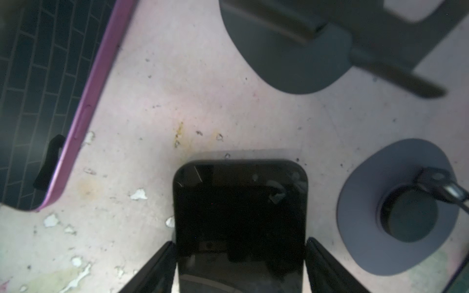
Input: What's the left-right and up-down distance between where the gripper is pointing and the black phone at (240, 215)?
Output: Right 0.002 m, up 0.019 m
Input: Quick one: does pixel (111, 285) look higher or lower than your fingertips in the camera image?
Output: Lower
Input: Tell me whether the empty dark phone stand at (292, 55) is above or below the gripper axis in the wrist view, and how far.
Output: Up 0.091 m
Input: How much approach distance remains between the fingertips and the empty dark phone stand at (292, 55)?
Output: 0.039 m
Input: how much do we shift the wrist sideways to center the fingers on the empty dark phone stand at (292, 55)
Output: Right 0.030 m
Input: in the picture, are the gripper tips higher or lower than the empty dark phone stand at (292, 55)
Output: Lower
